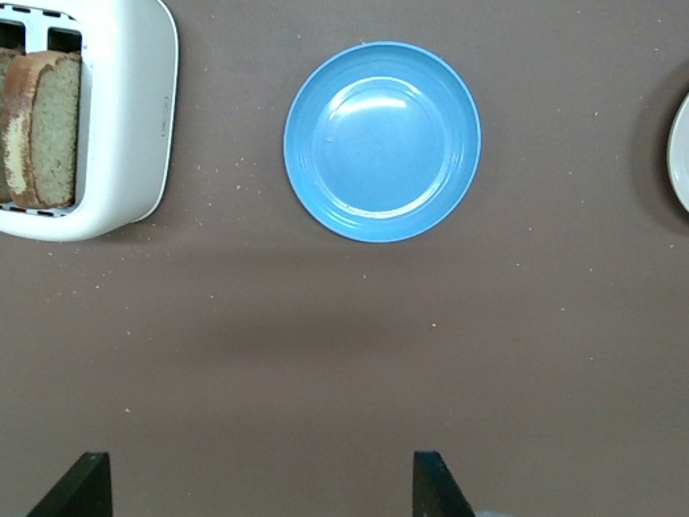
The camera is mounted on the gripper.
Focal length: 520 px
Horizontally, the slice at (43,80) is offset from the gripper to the left.
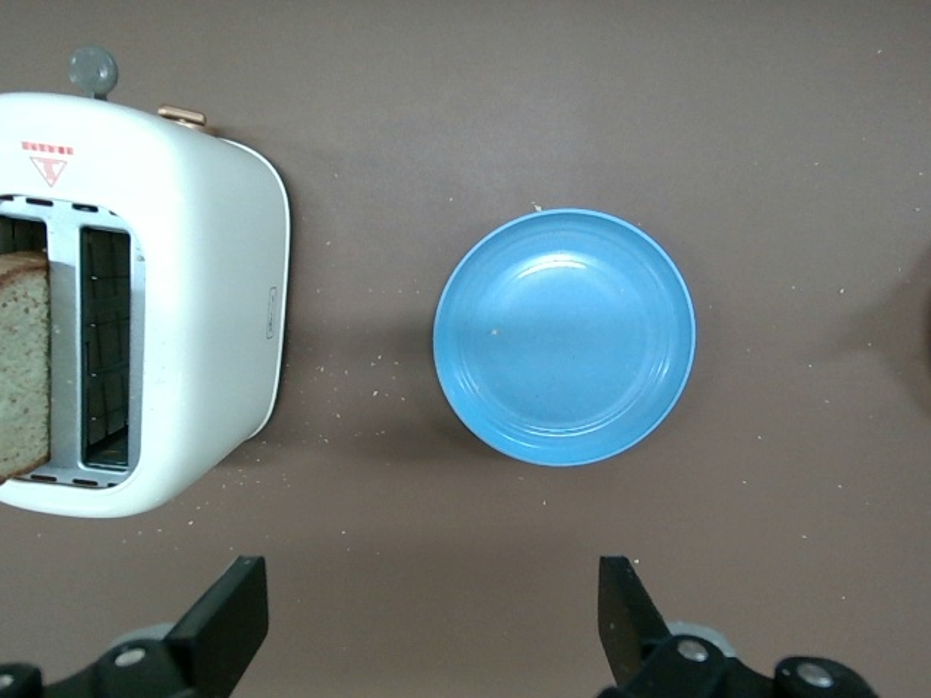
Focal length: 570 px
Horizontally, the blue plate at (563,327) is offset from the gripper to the right.
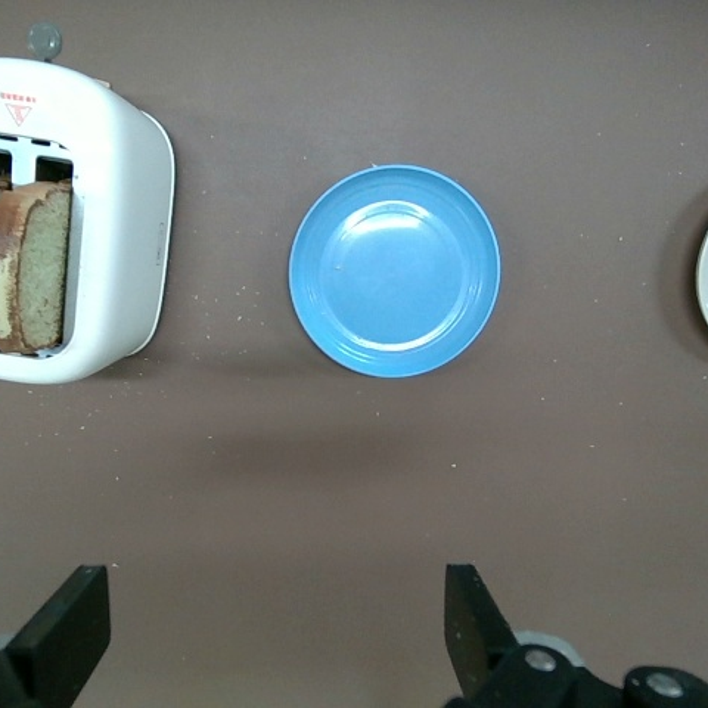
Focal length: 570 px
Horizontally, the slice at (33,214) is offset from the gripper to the left.
